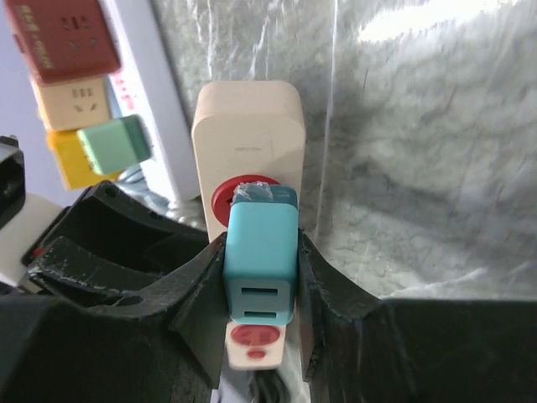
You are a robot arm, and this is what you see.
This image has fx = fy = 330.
Query: On screen, must the yellow plug seen at <77, 172> move down or up to reach the light blue plug seen at <262, 243>?
Result: Down
Query: To reach the light blue plug seen at <262, 243>, which is stationary, would the yellow plug seen at <77, 172> move closer to the camera or farther from the camera?
Result: Closer
Query: Moving the light blue plug seen at <262, 243> horizontally to reach the yellow plug seen at <77, 172>: right or left?
Result: Left
Query: Is a gripper opening of 1.4 cm wide enough to fit around the light blue plug seen at <262, 243>? Answer yes or no.
Result: No
